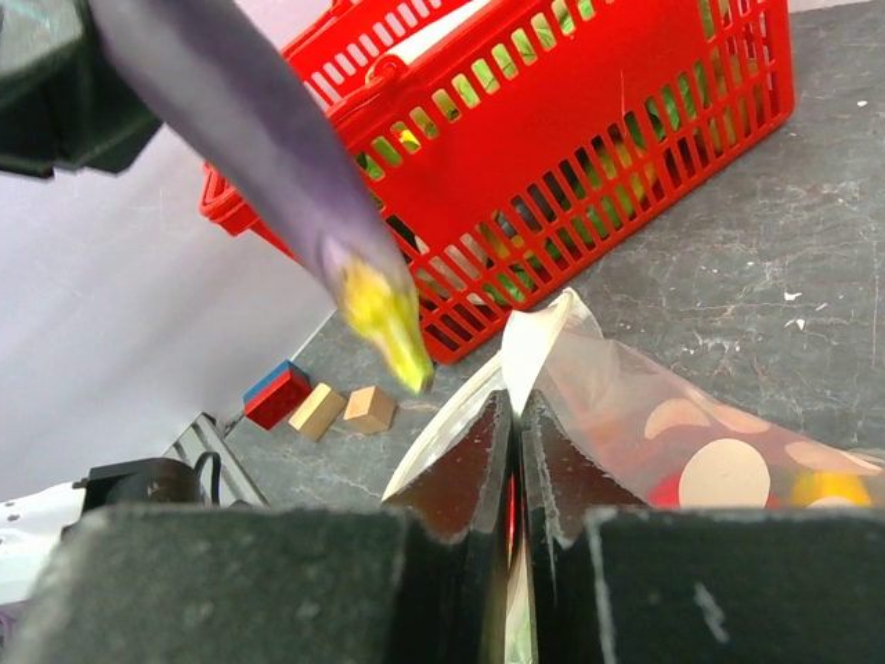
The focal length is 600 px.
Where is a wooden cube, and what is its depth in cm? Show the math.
Location: (368, 414)
Opposite edges: (347, 403), (392, 416)
Size in the image = sqrt((392 - 347)^2 + (416 - 403)^2) = 47 px
Physical size ≈ 4.2 cm
Depth = focal length * physical size / size in the image = 600 * 4.2 / 47 = 53.6 cm
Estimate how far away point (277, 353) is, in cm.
77.6
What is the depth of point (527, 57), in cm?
39.5
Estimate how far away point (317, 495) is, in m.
0.53
